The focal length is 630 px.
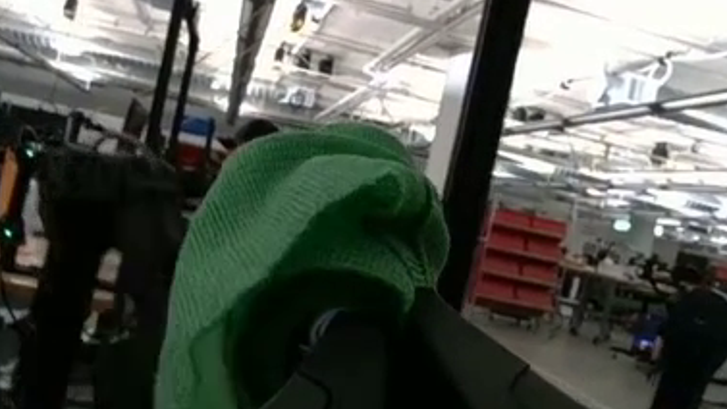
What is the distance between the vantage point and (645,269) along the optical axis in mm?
5134

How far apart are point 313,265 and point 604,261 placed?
215.48 inches

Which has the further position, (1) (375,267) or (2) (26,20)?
(2) (26,20)

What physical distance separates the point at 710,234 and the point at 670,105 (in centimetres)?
115.6

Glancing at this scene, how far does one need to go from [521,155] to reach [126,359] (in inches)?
200.48

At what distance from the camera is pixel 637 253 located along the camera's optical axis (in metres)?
5.163

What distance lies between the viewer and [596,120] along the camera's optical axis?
5.022 m

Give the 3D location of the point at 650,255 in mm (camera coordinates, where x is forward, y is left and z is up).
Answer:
(5146, -2318, -416)

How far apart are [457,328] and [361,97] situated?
514.4 cm

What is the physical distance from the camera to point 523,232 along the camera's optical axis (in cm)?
508.7

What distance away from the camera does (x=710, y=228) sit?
5.058 meters

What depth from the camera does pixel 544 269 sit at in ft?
16.694

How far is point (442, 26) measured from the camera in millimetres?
4641

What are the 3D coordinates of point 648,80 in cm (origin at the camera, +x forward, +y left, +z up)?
(468.2, -208.8, 91.1)

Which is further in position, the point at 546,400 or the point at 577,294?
the point at 577,294

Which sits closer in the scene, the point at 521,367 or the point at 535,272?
the point at 521,367

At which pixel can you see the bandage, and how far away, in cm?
(290, 247), 9.5 cm

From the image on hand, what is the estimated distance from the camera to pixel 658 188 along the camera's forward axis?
5.169 m
